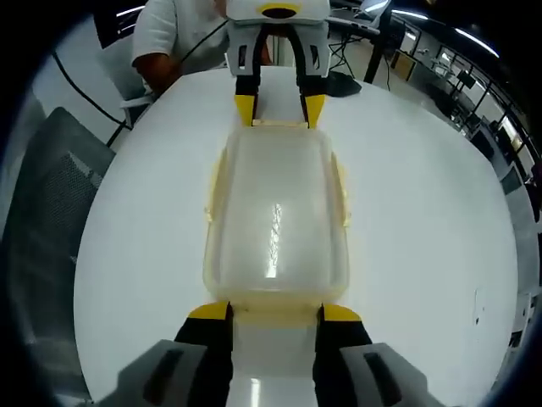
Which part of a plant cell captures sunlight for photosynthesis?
The chloroplast
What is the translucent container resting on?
The white table
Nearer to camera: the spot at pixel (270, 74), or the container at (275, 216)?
The container at (275, 216) is the nearer one.
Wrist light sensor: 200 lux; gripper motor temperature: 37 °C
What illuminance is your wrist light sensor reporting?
The wrist light sensor reports 200 lux.
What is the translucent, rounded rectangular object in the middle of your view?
It is a plastic container.
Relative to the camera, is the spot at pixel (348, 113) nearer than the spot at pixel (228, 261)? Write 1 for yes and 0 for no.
0
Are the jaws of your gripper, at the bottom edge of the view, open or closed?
Your gripper's jaws are open.
